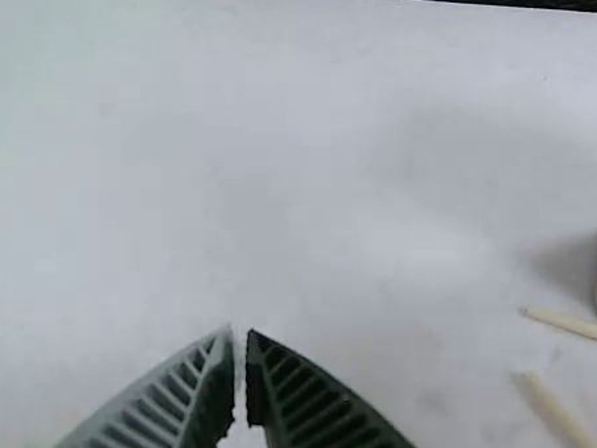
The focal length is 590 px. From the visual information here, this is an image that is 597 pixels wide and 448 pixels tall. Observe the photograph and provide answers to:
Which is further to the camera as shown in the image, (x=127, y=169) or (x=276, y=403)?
(x=127, y=169)

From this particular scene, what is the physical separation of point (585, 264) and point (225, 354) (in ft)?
0.642

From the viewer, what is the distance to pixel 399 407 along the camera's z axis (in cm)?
22.4

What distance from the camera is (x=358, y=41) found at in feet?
1.267

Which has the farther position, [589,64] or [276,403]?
[589,64]

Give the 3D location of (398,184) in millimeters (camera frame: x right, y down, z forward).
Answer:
(50, -20, 301)

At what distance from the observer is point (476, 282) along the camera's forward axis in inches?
10.24

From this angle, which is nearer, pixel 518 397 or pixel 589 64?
pixel 518 397

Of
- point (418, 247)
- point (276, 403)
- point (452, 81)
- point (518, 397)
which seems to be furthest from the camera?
point (452, 81)

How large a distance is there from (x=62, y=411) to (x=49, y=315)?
47mm

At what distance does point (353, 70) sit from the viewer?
36.6cm

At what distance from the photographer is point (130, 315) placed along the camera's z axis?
25.5cm

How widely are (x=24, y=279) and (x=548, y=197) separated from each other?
0.816 feet

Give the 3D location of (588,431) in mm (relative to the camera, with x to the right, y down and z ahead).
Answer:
(102, 73, 216)

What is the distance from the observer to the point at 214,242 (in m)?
0.280

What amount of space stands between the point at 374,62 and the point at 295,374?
0.290 m

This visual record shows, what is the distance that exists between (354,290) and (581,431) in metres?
0.098

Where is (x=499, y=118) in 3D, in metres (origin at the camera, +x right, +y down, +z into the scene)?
(0.109, -0.057, 0.331)

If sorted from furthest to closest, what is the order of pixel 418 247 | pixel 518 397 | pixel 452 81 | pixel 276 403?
pixel 452 81, pixel 418 247, pixel 518 397, pixel 276 403

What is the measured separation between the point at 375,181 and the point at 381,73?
3.65 inches

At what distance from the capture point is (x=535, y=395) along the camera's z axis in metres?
0.225

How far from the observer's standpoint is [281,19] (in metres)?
0.408

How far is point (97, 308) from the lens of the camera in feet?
0.846
